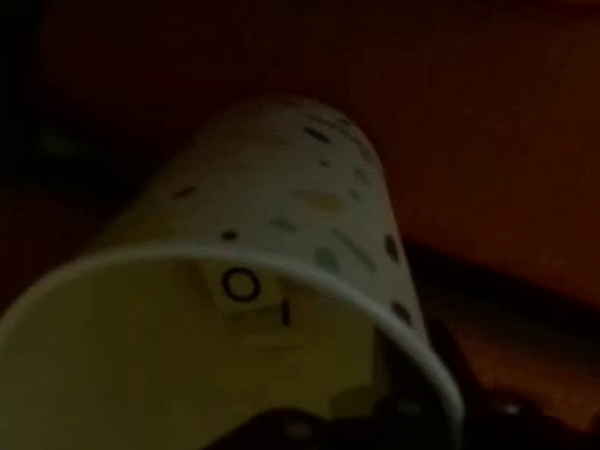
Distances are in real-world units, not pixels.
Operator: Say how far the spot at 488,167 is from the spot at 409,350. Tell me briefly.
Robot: 11.3 cm or so.
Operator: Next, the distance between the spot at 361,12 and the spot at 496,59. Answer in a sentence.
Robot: The distance is about 4.0 cm.
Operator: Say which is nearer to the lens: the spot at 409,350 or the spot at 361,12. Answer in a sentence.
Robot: It looks like the spot at 409,350 is nearer.
